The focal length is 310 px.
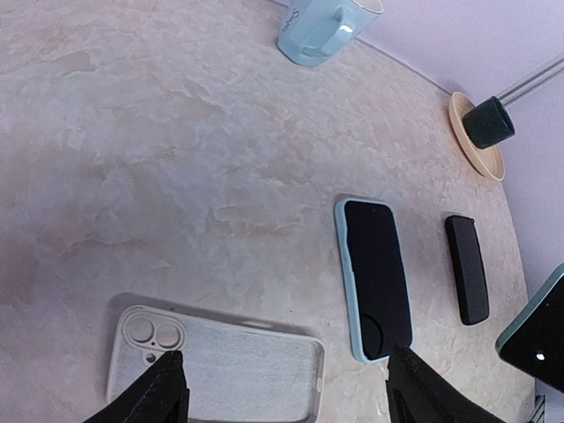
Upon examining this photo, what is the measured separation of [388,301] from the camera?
26.7 cm

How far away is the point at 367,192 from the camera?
0.320 metres

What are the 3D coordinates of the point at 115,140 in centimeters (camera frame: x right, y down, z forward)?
(-12.5, -5.3, 20.4)

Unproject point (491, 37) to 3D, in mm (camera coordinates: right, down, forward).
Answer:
(413, -347, 452)

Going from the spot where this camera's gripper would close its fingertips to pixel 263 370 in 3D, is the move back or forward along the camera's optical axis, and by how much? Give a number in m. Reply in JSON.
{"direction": "forward", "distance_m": 0.109}

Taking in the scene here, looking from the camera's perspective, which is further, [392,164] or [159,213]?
[392,164]

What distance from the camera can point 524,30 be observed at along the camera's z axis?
41.7cm

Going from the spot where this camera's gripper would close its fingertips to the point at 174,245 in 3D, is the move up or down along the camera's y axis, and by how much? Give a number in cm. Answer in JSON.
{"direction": "up", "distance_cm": 2.8}

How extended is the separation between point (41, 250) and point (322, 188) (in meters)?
0.238

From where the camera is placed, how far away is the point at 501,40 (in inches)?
17.94

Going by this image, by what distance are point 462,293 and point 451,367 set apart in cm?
9.6

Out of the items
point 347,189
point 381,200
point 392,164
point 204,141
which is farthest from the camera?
point 392,164

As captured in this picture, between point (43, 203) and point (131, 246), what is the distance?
0.070m

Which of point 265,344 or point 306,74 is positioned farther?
point 306,74

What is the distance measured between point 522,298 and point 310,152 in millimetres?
538

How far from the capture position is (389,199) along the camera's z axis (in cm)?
33.6

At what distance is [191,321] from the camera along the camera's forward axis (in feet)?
0.630

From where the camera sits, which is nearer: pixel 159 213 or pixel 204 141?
pixel 159 213

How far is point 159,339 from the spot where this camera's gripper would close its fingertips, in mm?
120

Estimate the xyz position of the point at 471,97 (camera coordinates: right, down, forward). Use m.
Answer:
(0.472, -0.287, 0.644)

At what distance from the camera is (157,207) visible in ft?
0.676

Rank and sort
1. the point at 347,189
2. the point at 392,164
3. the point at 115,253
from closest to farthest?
the point at 115,253 → the point at 347,189 → the point at 392,164

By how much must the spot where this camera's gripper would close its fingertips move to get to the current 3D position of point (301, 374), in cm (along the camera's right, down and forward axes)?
(1.3, 7.3, 12.0)

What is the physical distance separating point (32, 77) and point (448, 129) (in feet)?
1.989

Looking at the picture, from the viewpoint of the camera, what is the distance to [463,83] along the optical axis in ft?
1.951

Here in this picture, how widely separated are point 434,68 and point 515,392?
652 mm

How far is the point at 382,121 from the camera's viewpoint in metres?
0.387
